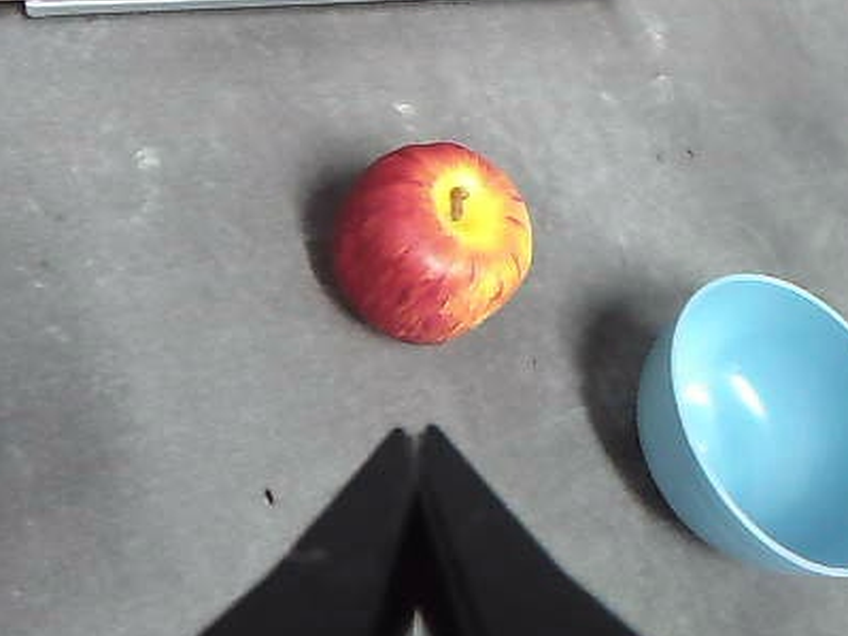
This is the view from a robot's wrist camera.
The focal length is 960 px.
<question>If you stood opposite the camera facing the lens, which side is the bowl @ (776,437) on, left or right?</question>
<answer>left</answer>
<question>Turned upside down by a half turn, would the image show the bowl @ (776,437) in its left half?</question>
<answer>yes</answer>
